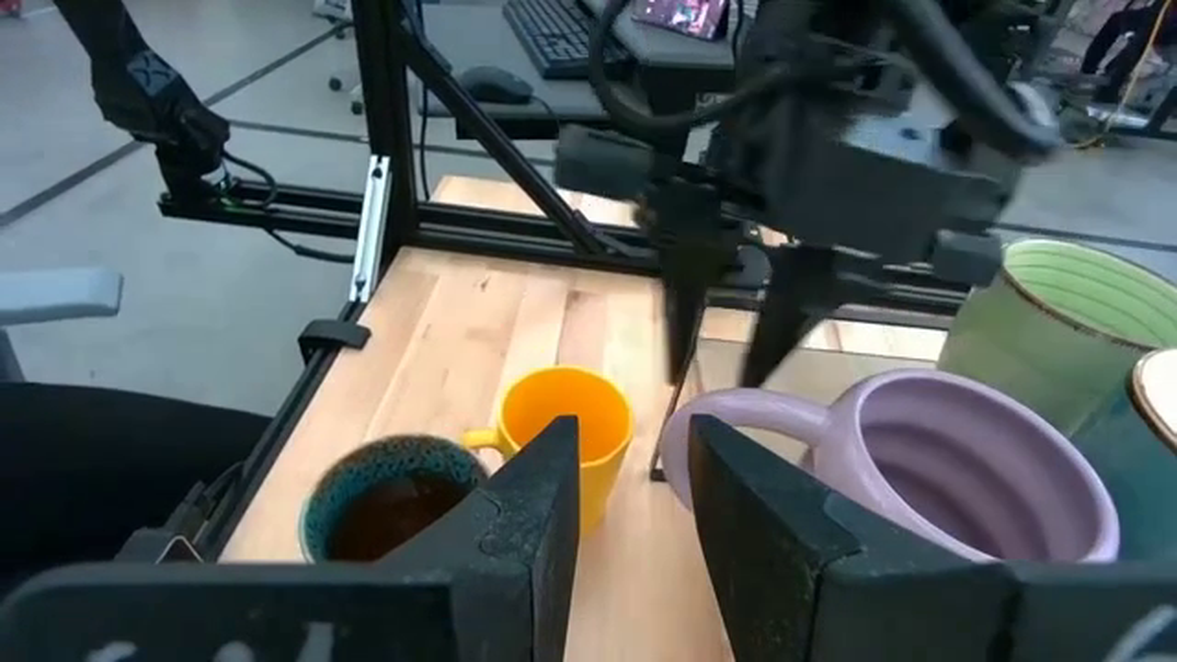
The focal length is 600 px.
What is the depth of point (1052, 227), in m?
2.707
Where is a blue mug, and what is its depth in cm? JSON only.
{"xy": [1126, 438], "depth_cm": 20.3}
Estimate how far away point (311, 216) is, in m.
0.701
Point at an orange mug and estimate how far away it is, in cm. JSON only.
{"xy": [558, 392], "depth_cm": 42.3}
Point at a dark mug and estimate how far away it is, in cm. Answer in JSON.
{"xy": [407, 477], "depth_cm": 35.4}
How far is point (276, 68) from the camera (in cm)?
334.1
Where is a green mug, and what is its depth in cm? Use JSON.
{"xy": [1052, 331], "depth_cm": 25.9}
